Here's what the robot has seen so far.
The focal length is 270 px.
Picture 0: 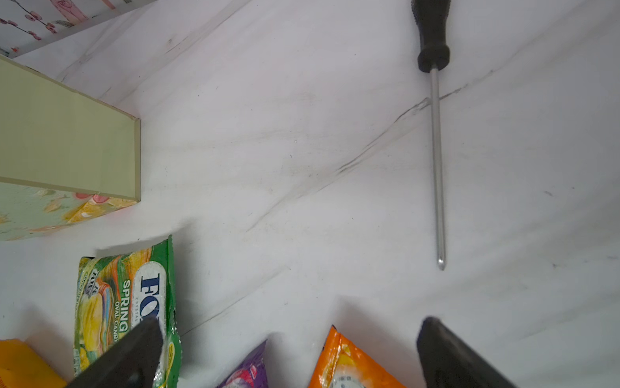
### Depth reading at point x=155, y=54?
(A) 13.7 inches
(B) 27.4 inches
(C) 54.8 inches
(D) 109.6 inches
(A) 13.7 inches

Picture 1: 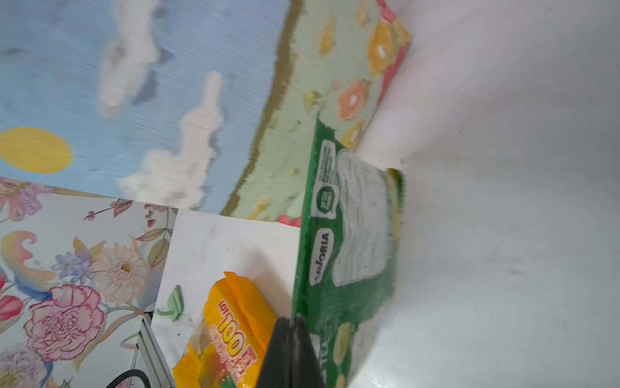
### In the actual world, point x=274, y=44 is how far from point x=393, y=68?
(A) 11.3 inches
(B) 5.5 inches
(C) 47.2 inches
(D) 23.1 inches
(B) 5.5 inches

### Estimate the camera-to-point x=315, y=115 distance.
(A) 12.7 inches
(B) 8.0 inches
(B) 8.0 inches

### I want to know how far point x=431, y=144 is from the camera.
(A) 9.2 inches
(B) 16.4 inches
(A) 9.2 inches

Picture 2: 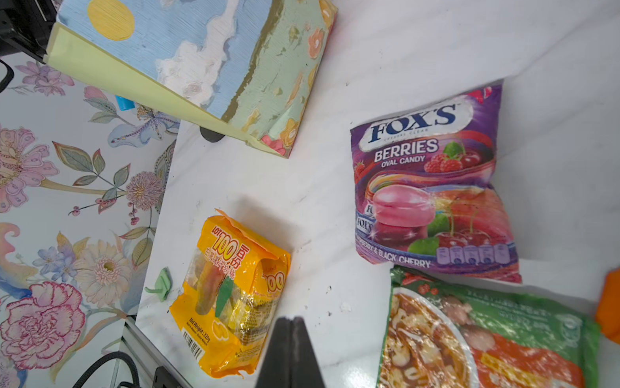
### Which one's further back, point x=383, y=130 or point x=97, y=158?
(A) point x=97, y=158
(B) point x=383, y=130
(A) point x=97, y=158

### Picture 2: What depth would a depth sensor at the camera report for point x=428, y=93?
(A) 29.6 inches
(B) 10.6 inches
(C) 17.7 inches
(B) 10.6 inches

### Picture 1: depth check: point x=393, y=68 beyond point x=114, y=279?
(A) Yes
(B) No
(B) No

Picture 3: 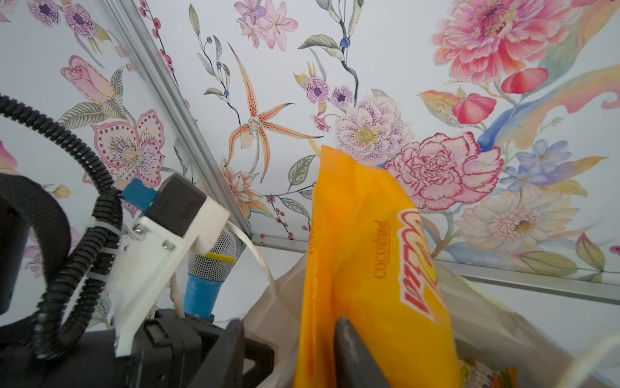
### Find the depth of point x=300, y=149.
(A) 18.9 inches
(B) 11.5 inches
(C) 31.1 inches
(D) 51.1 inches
(A) 18.9 inches

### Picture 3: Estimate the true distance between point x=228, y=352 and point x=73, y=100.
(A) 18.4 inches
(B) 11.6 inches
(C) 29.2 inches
(A) 18.4 inches

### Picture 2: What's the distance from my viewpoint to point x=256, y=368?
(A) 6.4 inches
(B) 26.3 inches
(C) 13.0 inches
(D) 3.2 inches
(C) 13.0 inches

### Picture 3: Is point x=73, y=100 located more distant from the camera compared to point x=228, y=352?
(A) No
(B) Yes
(B) Yes

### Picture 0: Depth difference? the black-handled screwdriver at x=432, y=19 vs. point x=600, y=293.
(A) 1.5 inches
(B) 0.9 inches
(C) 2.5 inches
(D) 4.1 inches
(A) 1.5 inches

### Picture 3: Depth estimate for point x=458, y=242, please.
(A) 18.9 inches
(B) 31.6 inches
(A) 18.9 inches

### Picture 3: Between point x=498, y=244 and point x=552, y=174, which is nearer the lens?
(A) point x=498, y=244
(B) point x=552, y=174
(B) point x=552, y=174

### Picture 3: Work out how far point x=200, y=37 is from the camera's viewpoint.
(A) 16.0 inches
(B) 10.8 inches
(A) 16.0 inches

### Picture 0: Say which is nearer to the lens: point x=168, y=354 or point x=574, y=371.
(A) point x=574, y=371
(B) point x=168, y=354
(A) point x=574, y=371

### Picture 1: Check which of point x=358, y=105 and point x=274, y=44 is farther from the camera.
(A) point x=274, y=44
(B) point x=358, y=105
(B) point x=358, y=105

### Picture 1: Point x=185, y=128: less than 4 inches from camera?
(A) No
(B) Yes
(A) No

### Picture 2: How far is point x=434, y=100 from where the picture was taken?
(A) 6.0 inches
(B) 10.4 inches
(B) 10.4 inches

